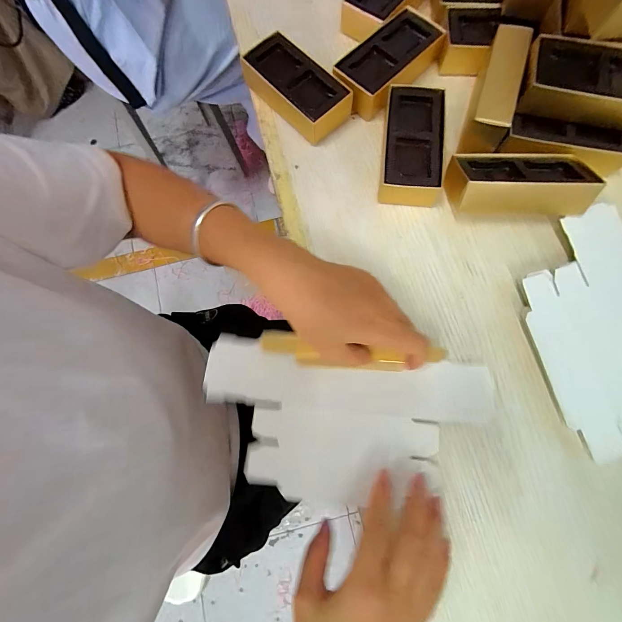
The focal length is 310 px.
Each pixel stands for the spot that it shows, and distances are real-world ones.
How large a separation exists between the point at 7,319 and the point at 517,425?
1.205ft

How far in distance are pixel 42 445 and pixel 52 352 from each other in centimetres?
5.2

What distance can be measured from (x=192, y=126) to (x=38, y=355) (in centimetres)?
130.4

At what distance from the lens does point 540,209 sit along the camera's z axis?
0.283m

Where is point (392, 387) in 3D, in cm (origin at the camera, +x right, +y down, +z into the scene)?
(7.3, 6.8, 27.6)

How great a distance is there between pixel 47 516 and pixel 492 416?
0.311m

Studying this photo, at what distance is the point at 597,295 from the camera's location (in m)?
0.273

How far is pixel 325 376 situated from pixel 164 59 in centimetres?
73.3

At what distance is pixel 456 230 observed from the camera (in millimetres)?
307

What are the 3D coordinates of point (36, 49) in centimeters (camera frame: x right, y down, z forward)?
(-99.4, -94.7, 112.3)

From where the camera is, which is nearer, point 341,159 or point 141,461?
point 141,461

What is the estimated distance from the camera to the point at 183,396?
0.965ft

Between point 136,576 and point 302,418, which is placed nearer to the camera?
point 136,576

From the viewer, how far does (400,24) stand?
1.097 feet

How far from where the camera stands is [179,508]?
23.9 cm

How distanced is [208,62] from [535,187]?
675mm

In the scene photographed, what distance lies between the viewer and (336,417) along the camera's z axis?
0.886ft

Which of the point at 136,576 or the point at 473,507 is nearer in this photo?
the point at 136,576

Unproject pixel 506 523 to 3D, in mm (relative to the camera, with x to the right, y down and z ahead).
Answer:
(160, 173, 253)

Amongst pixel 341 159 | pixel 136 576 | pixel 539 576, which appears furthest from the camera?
pixel 341 159

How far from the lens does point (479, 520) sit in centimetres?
25.2

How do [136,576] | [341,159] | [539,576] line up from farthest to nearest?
1. [341,159]
2. [539,576]
3. [136,576]

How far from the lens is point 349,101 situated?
320 millimetres
